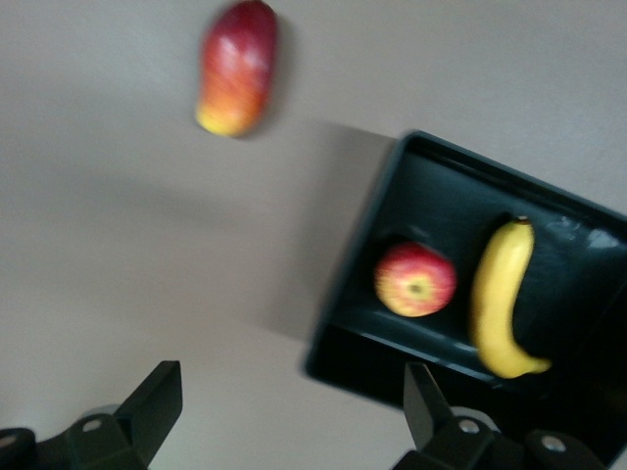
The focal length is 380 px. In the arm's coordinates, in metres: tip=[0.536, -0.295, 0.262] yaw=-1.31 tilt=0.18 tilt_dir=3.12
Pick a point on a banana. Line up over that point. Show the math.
Banana: pixel (504, 263)
Spot straight below the gripper: (319, 233)
Error right in the picture ≈ 0.187 m
Error up in the picture ≈ -0.024 m
Picture right, in the arm's axes = (cos(yaw), sin(yaw)) = (cos(-1.31), sin(-1.31)) = (0.258, -0.966)
Picture up, in the arm's axes = (-sin(yaw), cos(yaw)) = (0.966, 0.258)
Move = error right × picture right + error up × picture up = 0.187 × (0.258, -0.966) + (-0.024) × (0.966, 0.258) = (0.025, -0.187) m
New position = tip + move = (0.536, -0.295) + (0.025, -0.187) = (0.561, -0.482) m
Length of the move = √(0.025² + (-0.187)²) = 0.189 m
Lined up before moving (within 0.02 m)? 0.189 ≥ 0.02, so no
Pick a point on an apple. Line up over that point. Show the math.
Apple: pixel (414, 278)
Spot straight below the gripper: (319, 233)
Error right in the picture ≈ 0.092 m
Error up in the picture ≈ -0.027 m
Picture right, in the arm's axes = (cos(yaw), sin(yaw)) = (cos(-1.31), sin(-1.31)) = (0.258, -0.966)
Picture up, in the arm's axes = (-sin(yaw), cos(yaw)) = (0.966, 0.258)
Move = error right × picture right + error up × picture up = 0.092 × (0.258, -0.966) + (-0.027) × (0.966, 0.258) = (-0.002, -0.096) m
New position = tip + move = (0.536, -0.295) + (-0.002, -0.096) = (0.534, -0.391) m
Length of the move = √((-0.002)² + (-0.096)²) = 0.096 m
Lined up before moving (within 0.02 m)? 0.096 ≥ 0.02, so no
